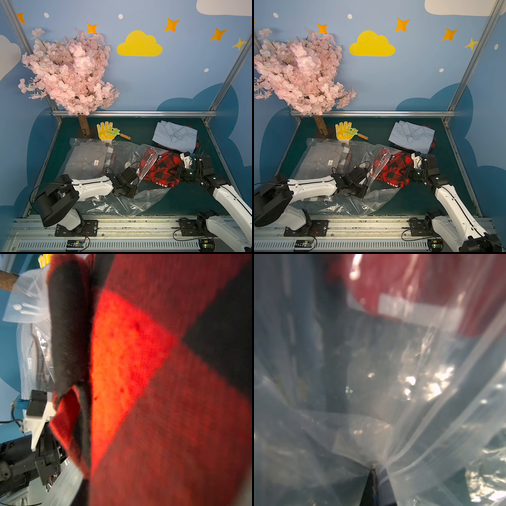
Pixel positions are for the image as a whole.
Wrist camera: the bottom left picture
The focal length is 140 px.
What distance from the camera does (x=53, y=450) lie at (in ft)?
0.791

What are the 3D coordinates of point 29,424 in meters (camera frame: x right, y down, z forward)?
(-0.159, 0.067, 0.212)

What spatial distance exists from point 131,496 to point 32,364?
43.8 centimetres

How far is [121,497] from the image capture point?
2.36 inches

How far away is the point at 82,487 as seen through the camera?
61 millimetres

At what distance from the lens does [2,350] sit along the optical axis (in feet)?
2.083

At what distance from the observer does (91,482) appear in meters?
0.063

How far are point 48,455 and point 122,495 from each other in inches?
9.12

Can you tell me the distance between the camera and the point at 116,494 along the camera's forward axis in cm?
6.2

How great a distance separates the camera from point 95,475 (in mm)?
67

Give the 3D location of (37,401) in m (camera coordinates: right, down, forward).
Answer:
(-0.141, 0.032, 0.208)

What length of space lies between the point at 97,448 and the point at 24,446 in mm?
232

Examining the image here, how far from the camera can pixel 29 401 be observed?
20.9 centimetres
